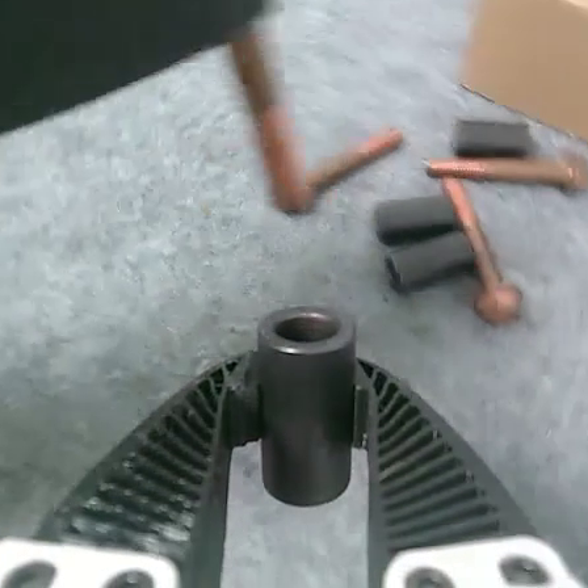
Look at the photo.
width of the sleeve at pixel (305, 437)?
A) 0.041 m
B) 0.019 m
B
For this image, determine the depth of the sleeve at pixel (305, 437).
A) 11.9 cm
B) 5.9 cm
A
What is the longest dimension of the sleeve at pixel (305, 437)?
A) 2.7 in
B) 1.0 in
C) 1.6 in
C
